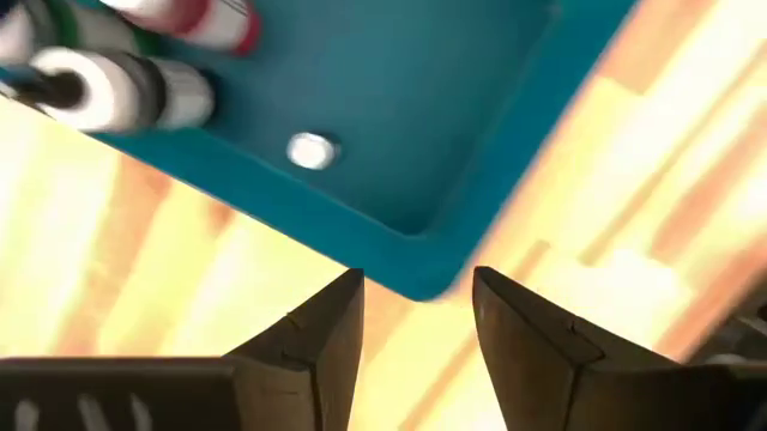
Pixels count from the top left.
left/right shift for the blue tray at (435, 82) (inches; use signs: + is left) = -0.7
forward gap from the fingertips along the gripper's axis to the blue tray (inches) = 5.8
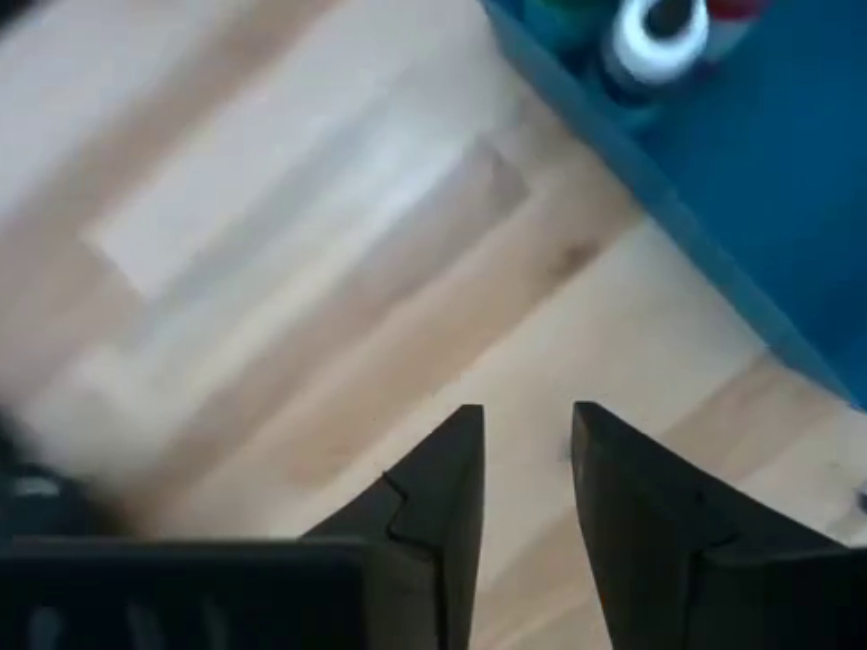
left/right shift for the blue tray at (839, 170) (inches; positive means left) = -6.4
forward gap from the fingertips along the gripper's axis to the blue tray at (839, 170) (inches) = 7.7
